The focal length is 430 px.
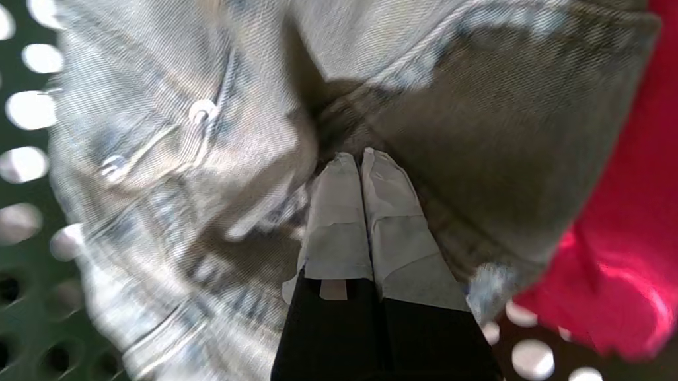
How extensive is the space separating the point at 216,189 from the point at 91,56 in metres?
0.084

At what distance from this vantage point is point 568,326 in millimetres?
190

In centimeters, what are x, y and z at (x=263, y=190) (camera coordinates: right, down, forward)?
(-3.4, 0.0, 19.1)

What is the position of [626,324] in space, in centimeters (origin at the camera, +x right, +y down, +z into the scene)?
(11.9, 5.6, 18.3)

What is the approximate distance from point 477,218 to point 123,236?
0.161 metres

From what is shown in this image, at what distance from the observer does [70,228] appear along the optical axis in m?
0.202

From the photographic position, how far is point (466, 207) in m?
0.182

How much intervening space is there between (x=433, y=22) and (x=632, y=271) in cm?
13.0

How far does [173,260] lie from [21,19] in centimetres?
12.7

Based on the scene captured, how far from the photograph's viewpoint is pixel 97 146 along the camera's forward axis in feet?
0.642

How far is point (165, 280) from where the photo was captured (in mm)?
201

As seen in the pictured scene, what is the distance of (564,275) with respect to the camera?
189 mm

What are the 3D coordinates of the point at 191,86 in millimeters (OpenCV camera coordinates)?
(-66, -47, 190)

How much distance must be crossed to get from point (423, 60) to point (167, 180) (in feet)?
0.415

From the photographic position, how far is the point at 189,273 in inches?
7.79

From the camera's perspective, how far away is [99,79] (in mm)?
193

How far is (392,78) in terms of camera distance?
0.184 meters

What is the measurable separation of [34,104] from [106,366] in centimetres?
12.6
